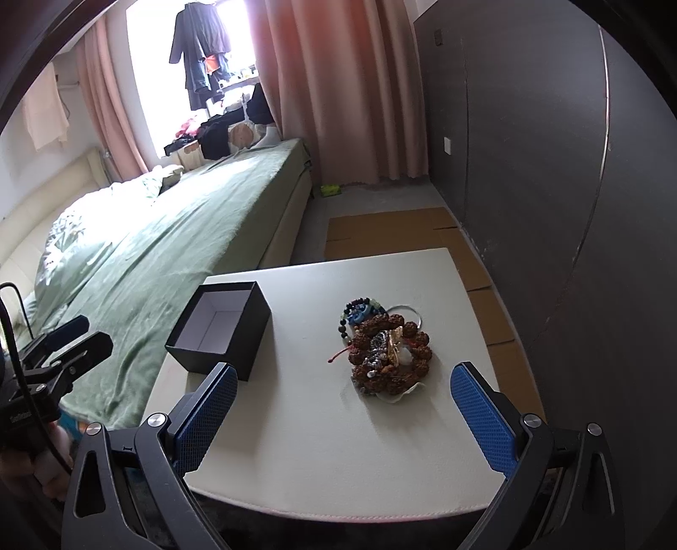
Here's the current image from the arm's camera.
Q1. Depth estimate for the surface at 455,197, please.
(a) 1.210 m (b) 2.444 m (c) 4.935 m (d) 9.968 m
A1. a

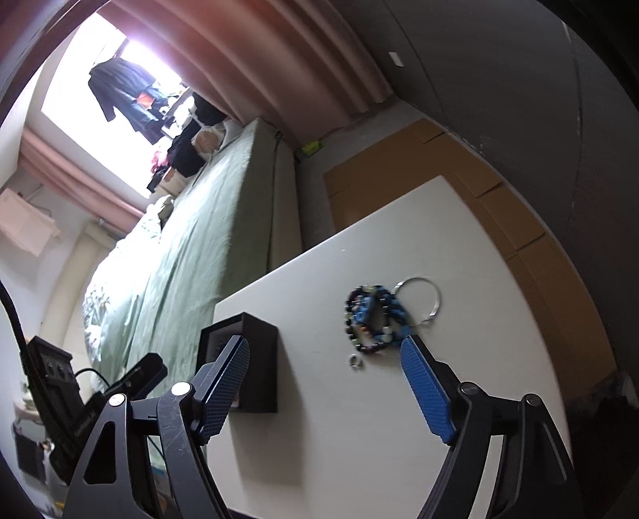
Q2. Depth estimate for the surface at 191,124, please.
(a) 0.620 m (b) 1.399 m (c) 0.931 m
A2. b

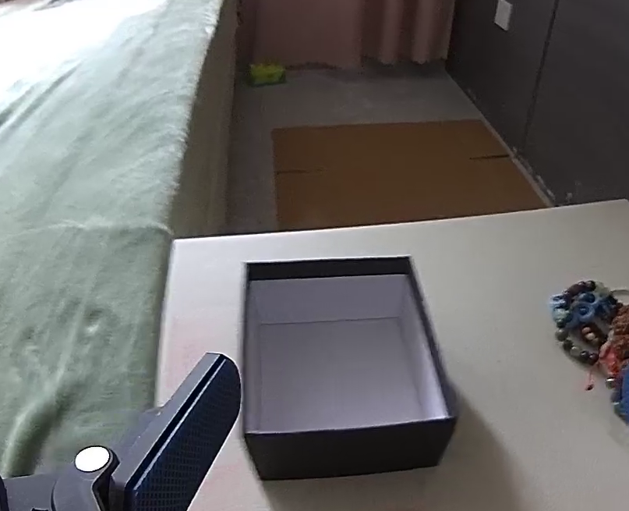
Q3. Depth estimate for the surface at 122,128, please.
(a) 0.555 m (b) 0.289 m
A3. a

